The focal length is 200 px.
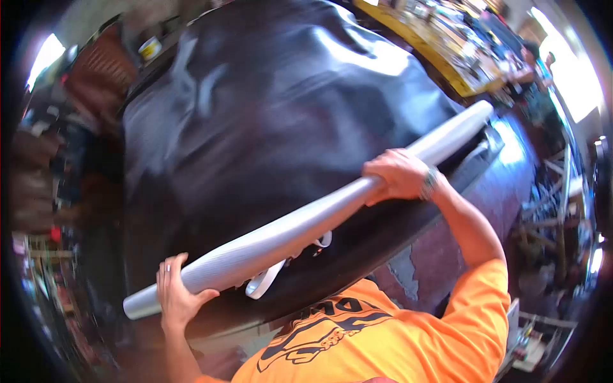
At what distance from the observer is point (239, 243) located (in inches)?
13.06

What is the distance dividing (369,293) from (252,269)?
333mm

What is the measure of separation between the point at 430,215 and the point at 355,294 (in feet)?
0.895

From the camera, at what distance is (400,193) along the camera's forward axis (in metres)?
0.330

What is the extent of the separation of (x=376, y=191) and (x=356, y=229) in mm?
118

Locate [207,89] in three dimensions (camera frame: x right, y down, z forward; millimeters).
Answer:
(-293, -284, 450)

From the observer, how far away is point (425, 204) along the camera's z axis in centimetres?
39.6

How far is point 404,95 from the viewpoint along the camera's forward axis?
454 millimetres

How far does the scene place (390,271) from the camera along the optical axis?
131.2 cm

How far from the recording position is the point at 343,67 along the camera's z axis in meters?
0.446

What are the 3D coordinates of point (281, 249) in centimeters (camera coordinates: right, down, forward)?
(-4.8, 10.5, 32.5)

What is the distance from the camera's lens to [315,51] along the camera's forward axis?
19.03 inches

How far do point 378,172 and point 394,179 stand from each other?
33 mm

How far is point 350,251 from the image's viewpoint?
0.422 metres

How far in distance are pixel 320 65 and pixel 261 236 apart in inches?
17.54

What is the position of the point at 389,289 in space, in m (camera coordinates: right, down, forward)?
(0.599, 0.763, 1.258)

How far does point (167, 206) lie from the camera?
0.347m
